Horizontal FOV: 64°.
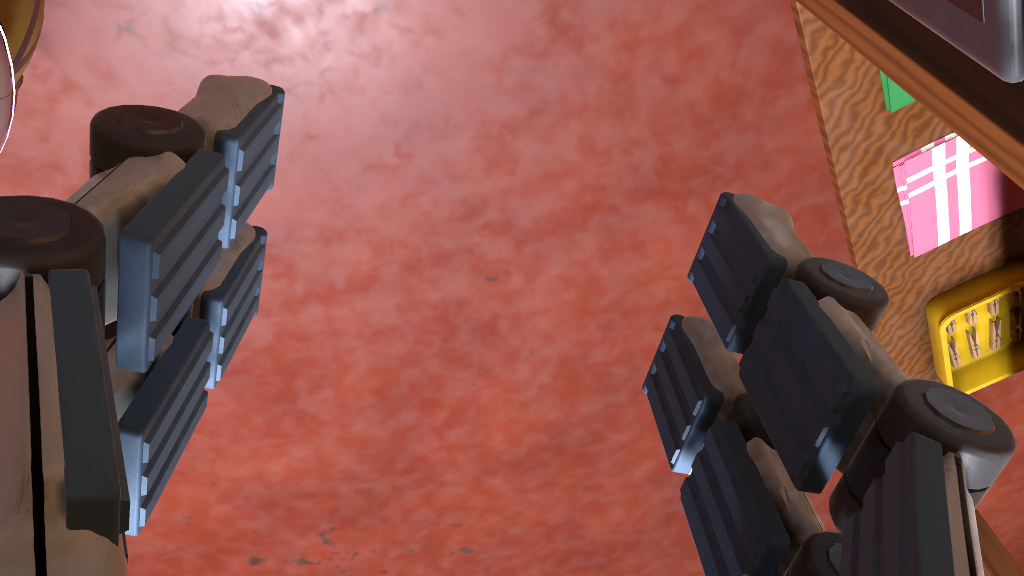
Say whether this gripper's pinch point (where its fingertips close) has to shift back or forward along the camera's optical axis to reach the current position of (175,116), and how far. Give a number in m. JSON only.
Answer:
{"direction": "back", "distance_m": 0.031}

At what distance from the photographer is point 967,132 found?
1.905ft

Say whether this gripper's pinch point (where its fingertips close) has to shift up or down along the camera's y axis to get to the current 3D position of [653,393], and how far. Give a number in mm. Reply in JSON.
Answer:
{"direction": "down", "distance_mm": 21}

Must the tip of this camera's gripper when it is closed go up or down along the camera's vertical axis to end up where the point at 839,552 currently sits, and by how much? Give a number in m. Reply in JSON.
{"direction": "down", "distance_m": 0.037}

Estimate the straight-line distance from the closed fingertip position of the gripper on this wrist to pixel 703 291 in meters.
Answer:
0.042

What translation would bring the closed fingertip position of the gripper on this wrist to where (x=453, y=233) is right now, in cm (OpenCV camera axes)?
(-8.9, -8.8, 118.3)

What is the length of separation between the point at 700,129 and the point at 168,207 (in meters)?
1.269

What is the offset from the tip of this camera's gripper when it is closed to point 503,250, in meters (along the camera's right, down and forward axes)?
(-0.009, -0.063, 1.226)

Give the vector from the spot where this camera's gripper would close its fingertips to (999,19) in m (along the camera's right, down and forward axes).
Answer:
(0.180, -0.097, 0.147)

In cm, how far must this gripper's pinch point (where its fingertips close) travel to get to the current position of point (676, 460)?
4.8

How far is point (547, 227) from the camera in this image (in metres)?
1.362

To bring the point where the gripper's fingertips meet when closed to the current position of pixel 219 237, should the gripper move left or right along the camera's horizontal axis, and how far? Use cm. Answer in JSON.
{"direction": "left", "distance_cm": 4.0}

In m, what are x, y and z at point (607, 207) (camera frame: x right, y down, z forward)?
(0.158, -0.133, 1.360)

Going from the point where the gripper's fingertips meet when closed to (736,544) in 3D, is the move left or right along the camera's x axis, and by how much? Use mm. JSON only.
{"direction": "right", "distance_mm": 40}

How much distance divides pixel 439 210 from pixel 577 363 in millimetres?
463

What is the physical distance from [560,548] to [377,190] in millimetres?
1131

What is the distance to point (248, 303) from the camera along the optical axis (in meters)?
0.153

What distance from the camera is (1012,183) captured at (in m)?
1.081

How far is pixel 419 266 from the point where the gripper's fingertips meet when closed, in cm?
122.2

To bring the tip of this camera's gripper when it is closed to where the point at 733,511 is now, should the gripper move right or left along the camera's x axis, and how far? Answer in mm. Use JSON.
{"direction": "right", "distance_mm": 40}
